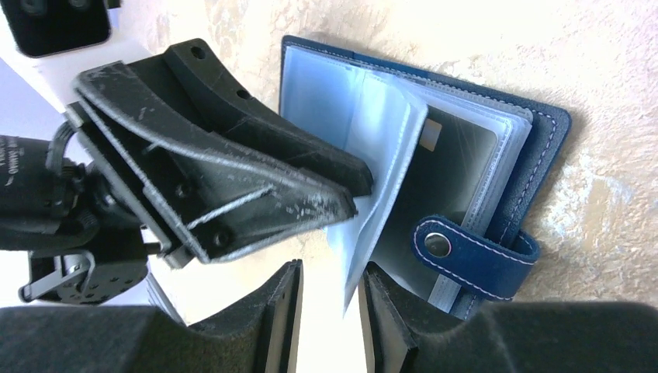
> Is pixel (426,163) at a shallower depth than pixel (495,102)?
no
> Give the depth of pixel (385,175) relative to the camera. Measure in centimetres. Number only.
14.5
> Give me the range from the camera to pixel (261,192). Measure in centimetres. Number only.
14.3
> How far off is pixel (164,65) from whoever took this picture? Measure in centimetres. Number only.
16.3
> In this picture, how far from the camera is pixel (431,353)? Measure in centimetres. Number only.
4.8
